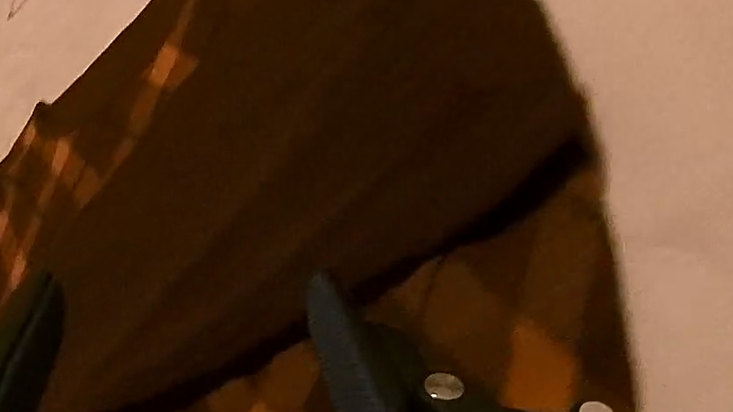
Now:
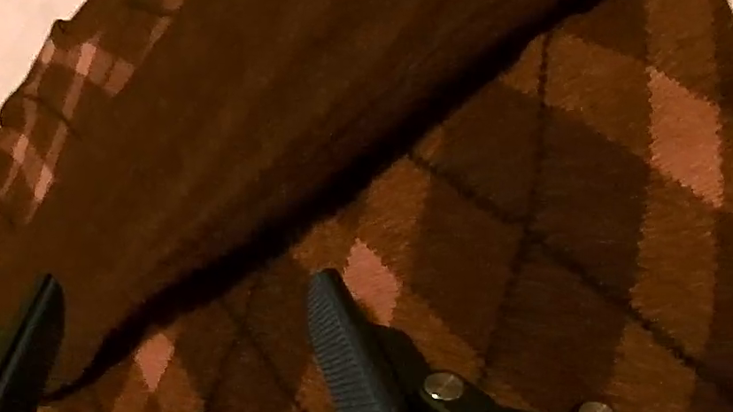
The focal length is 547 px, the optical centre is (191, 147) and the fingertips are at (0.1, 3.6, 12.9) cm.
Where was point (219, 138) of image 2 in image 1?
[176, 274]
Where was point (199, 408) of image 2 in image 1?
out of view
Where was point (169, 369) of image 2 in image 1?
out of view
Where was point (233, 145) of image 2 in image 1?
[188, 285]
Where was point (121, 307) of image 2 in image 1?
[74, 410]
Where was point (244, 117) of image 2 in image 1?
[198, 261]
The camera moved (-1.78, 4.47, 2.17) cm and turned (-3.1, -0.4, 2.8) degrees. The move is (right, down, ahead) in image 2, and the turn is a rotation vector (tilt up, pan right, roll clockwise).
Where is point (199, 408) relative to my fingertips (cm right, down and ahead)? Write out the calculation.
Match in image 1: out of view, so can't triangulate
Estimated depth ≈ 15.7 cm
Right of the camera ≈ 0.3 cm
Down from the camera ≈ 8.1 cm
Offset = (right, down, depth) - fingertips = (0.3, 8.1, 15.7) - (0.1, 3.6, 12.9) = (0.2, 4.5, 2.8) cm
If I closed now, would that point be between the fingertips? no
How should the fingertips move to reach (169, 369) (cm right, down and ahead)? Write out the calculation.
Match in image 1: out of view, so can't triangulate
Estimated depth ≈ 17.4 cm
Right of the camera ≈ -0.7 cm
Down from the camera ≈ 7.5 cm
Offset = (right, down, depth) - fingertips = (-0.7, 7.5, 17.4) - (0.1, 3.6, 12.9) = (-0.8, 3.9, 4.5) cm
If I closed now, would that point be between the fingertips? no
